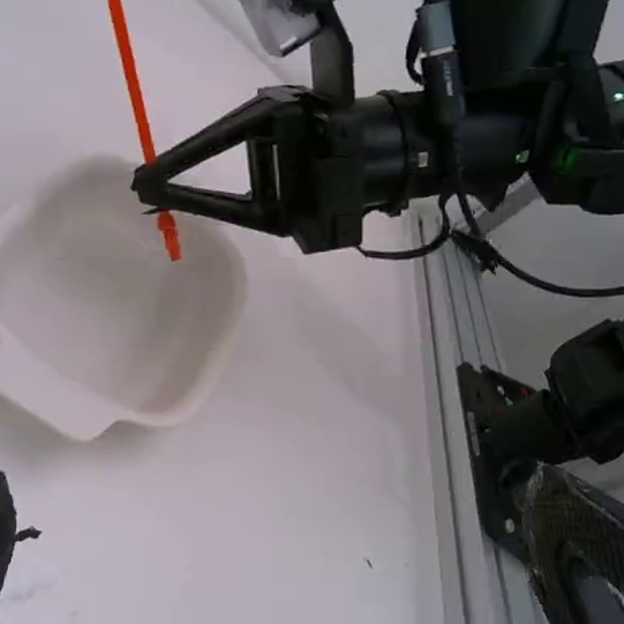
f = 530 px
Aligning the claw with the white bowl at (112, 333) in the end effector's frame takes 9.8 cm to the left and 8.8 cm down.
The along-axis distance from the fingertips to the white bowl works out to 21.8 cm.
